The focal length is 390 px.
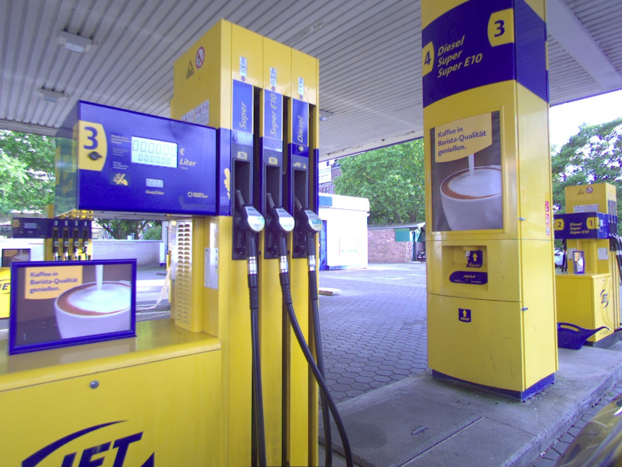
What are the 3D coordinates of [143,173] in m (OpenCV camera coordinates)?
(-0.53, -0.18, 1.20)

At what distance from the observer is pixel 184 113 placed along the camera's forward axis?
1339mm

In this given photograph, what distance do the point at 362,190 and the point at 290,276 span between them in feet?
92.3

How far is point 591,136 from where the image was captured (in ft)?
75.8

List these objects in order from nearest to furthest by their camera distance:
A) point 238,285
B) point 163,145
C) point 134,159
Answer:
point 134,159, point 163,145, point 238,285

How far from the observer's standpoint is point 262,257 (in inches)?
797

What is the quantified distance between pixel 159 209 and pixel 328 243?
22.3 meters

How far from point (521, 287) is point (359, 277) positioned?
22.4 ft

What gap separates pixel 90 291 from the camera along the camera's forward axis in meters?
7.26

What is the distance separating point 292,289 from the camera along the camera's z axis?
10.6 m

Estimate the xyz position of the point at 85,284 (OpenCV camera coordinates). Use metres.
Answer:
(-4.55, 0.99, 7.58)

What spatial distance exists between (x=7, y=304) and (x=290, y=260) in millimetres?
6277

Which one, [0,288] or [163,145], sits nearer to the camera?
[163,145]

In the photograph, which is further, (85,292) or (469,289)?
(469,289)

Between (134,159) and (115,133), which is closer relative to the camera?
(134,159)

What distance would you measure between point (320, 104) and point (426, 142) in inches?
97.2

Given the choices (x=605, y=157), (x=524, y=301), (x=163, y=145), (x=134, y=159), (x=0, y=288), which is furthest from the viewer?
(x=605, y=157)

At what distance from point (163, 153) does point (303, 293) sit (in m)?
9.76

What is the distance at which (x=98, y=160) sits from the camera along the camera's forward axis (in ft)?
3.92

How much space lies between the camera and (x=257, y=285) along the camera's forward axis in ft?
46.1

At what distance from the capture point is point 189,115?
1.34 metres

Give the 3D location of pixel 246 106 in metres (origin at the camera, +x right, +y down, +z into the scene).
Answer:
(-0.31, -0.58, 1.81)

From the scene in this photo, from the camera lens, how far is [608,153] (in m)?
26.0
